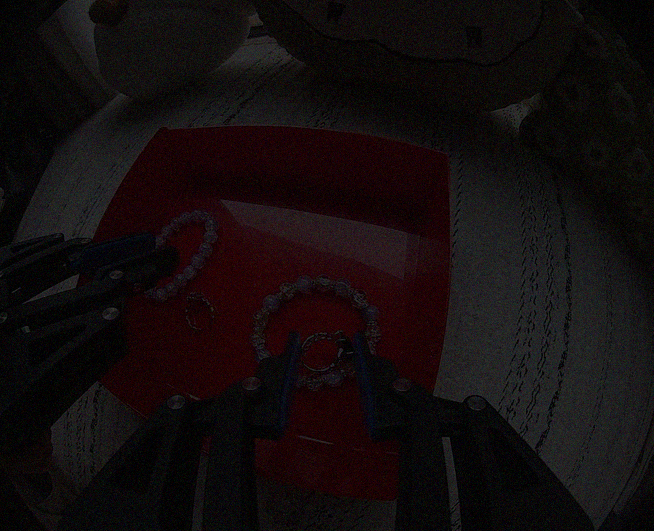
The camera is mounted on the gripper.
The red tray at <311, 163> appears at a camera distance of 15.2 cm.
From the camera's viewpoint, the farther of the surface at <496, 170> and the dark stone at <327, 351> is the surface at <496, 170>.
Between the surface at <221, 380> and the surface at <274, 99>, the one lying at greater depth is the surface at <274, 99>.
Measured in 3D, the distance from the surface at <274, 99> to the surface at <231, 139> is 12.3 cm.
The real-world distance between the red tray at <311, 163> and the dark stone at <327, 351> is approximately 11.7 cm.
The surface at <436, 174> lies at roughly 13.0 cm from the camera.
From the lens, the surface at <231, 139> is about 14.4 cm away.
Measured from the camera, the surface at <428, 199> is 14.6 cm away.
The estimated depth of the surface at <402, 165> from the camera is 13.4 cm.
